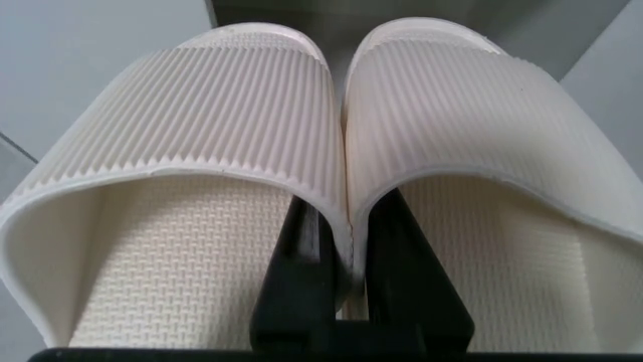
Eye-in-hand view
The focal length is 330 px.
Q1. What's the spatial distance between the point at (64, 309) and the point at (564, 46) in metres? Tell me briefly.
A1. About 0.300 metres.

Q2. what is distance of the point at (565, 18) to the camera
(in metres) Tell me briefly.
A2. I'd say 0.199 metres.

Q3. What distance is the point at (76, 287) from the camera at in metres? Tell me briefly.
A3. The point at (76, 287) sits about 0.110 metres away.

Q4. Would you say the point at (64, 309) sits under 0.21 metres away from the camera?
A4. yes

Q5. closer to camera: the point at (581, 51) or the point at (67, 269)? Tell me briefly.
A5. The point at (67, 269) is closer.

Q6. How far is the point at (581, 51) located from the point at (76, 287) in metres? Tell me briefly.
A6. The distance is about 0.305 metres.

